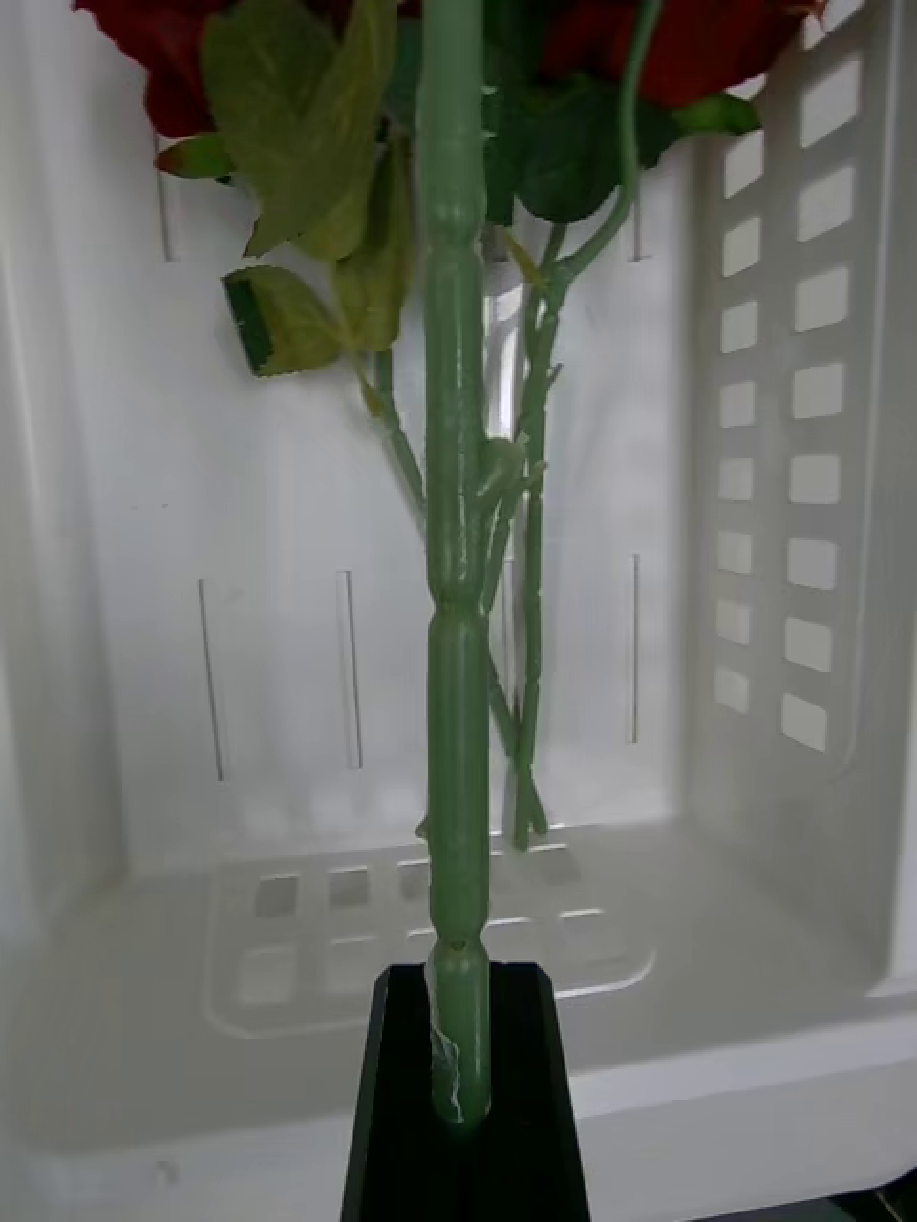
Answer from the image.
**Question:** Ignore everything else; how wide is the big green leaf at <276, 319>? [m] Reply in plain English.
**Answer:** For the big green leaf at <276, 319>, the width is 0.026 m.

**Question:** How far into the scene is the red rose at <688, 48>, counting from the camera? [m] Reply in plain English.
**Answer:** The range from the camera to the red rose at <688, 48> is 0.206 m.

